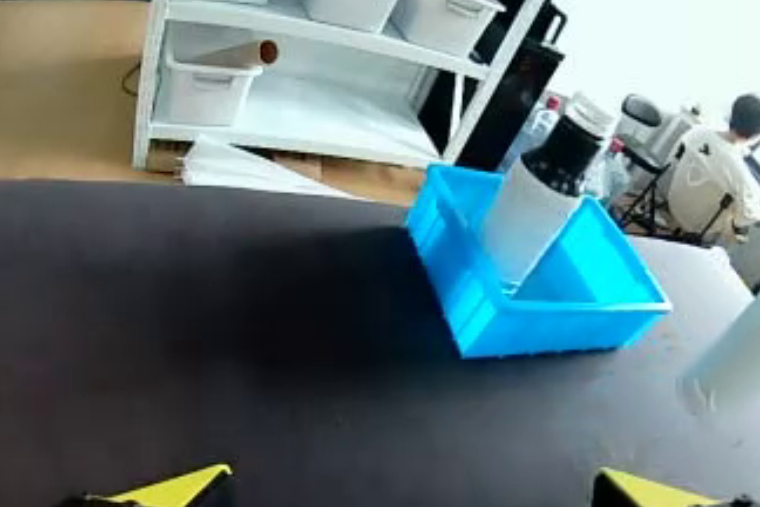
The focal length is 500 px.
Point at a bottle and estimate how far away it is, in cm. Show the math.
Position in the image: (538, 200)
Opposite edges: (510, 169), (573, 210)
Apparent size = √((573 − 510)² + (210 − 169)²) = 75 px
Real size ≈ 5.9 cm
Depth = focal length × real size / apparent size = 500 × 5.9 / 75 = 39.3 cm
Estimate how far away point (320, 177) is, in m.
1.688
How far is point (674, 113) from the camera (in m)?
2.345
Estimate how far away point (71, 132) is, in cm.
141.5
